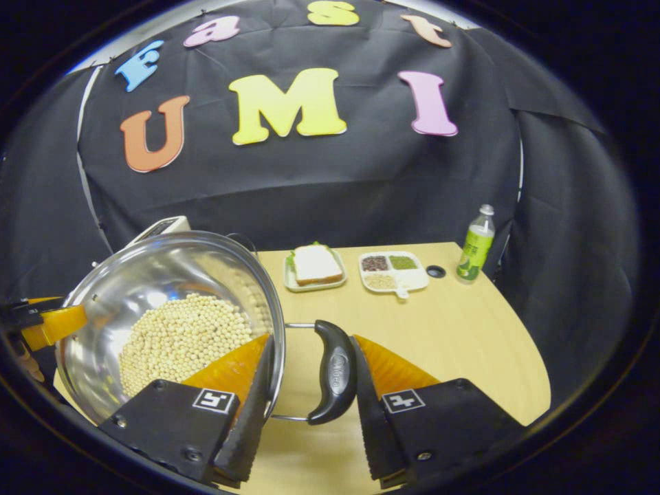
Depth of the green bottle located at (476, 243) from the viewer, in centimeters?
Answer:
~41.2 cm
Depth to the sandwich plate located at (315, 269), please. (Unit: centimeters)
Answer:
~49.6 cm
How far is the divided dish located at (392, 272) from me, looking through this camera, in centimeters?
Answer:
~50.8 cm
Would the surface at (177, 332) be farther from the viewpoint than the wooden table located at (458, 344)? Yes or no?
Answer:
No
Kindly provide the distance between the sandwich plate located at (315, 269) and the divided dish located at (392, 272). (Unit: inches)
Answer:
~7.2 in
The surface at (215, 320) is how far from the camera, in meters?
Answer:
~0.188 m
